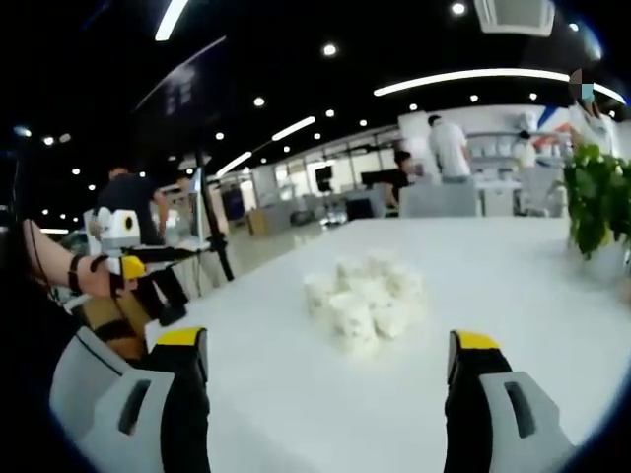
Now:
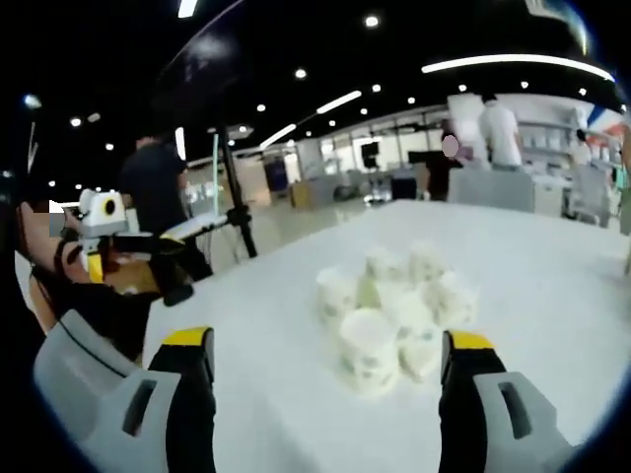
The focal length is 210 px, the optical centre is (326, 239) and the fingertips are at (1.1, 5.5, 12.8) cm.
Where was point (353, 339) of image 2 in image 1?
[341, 307]
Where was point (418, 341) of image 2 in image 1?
[383, 310]
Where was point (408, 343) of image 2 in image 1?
[377, 312]
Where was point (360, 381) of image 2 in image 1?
[349, 340]
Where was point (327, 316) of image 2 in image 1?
[314, 307]
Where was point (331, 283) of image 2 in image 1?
[316, 282]
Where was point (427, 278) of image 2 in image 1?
[383, 273]
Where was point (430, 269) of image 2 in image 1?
[386, 269]
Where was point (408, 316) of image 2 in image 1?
[374, 295]
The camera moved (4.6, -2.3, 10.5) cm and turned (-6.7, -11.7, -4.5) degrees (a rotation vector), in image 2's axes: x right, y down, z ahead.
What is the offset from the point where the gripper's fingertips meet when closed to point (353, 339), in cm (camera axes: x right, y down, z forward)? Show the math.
Same point in image 1: (341, 307)
Lens distortion: too large to triangulate
Depth by eye ≈ 16.7 cm
Right of the camera ≈ 2.3 cm
Down from the camera ≈ 8.7 cm
Offset = (right, down, depth) - fingertips = (2.3, 8.7, 16.7) - (1.1, 5.5, 12.8) = (1.2, 3.2, 3.9) cm
Between the fingers? no
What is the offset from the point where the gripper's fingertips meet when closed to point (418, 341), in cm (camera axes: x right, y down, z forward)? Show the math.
Same point in image 1: (383, 310)
Lens distortion: too large to triangulate
Depth by eye ≈ 17.9 cm
Right of the camera ≈ 9.3 cm
Down from the camera ≈ 10.3 cm
Offset = (right, down, depth) - fingertips = (9.3, 10.3, 17.9) - (1.1, 5.5, 12.8) = (8.2, 4.8, 5.1) cm
Between the fingers? no
